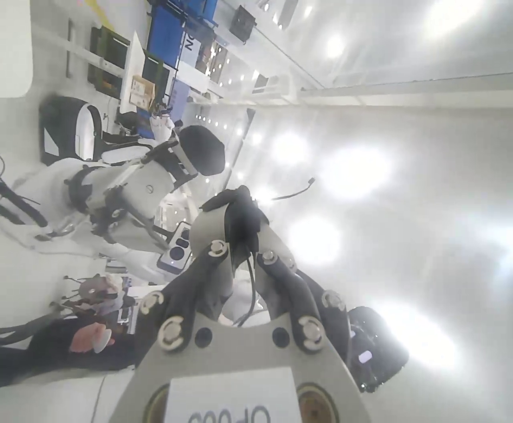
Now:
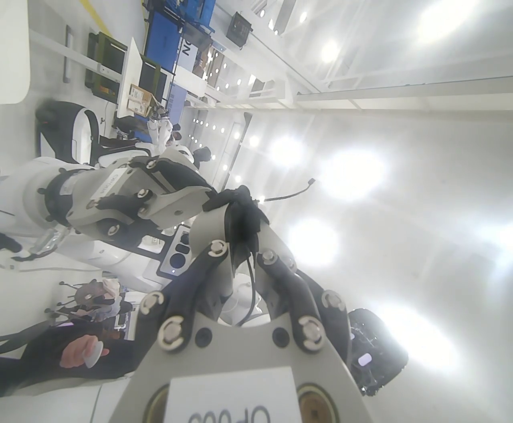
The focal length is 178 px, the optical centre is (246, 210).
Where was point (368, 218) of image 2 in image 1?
[370, 216]
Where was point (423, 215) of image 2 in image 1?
[427, 214]
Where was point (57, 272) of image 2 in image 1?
[61, 266]
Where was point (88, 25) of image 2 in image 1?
[91, 18]
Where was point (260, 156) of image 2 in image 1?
[263, 153]
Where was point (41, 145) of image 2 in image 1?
[45, 140]
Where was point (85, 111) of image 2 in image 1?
[88, 107]
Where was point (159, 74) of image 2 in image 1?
[162, 70]
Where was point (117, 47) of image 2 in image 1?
[119, 42]
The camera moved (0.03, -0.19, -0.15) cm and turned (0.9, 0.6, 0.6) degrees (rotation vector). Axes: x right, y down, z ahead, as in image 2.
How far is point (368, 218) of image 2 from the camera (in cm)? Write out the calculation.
Same point in image 1: (370, 216)
Lens distortion: small
With the camera's turn undone = (370, 216) rotated by (-0.9, -0.6, -0.6) degrees = (367, 217)
Disparity in x = 367 - 368 = -1 px, too small to triangulate
Depth: about 383.6 cm
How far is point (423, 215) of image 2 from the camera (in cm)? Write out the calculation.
Same point in image 1: (427, 214)
Lens distortion: small
With the camera's turn undone = (427, 214) rotated by (-0.9, -0.6, -0.6) degrees = (423, 215)
Disparity in x = 423 - 423 = 0 px, too small to triangulate
Depth: about 320.3 cm
